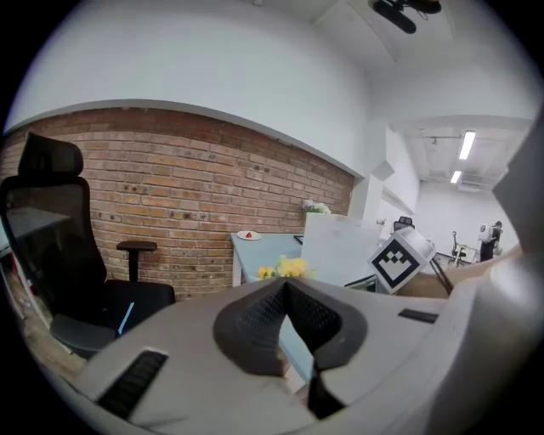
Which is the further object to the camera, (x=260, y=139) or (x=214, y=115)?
(x=260, y=139)

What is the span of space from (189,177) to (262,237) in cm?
56.1

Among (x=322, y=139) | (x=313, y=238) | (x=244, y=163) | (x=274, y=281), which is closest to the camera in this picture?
(x=274, y=281)

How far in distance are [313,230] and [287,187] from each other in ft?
1.832

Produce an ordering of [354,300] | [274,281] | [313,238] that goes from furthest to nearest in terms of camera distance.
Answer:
[313,238], [274,281], [354,300]

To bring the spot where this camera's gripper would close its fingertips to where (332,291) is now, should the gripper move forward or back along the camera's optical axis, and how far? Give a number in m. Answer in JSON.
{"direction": "back", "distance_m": 0.035}

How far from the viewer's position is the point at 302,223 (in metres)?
1.057

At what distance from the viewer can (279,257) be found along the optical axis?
0.583 m

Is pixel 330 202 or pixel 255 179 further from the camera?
pixel 330 202

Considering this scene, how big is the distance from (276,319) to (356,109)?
168.7 cm

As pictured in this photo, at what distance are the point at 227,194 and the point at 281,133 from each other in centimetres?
50.0

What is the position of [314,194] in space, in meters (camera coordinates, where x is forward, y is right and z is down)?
(1.073, 0.301, -0.171)

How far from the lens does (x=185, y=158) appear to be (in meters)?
0.584

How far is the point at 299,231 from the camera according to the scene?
1.059m

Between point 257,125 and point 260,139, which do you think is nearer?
point 257,125

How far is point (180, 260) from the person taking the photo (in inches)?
25.71

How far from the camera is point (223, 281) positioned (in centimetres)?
81.3

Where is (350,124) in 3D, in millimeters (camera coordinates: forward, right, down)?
(968, 666, -855)

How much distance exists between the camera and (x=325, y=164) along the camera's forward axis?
106.8 cm

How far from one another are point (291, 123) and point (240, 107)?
1.042 ft

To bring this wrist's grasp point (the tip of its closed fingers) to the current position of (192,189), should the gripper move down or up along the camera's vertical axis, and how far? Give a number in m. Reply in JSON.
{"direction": "up", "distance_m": 0.199}

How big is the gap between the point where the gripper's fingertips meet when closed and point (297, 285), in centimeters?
1.9

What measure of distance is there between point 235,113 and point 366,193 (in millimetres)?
1363

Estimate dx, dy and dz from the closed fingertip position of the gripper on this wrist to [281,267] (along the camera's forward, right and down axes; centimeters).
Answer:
(23.3, -0.3, 9.4)

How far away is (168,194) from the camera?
575 millimetres

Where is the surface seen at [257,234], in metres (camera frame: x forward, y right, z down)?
(0.804, -0.140, 0.130)

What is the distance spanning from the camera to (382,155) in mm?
1036
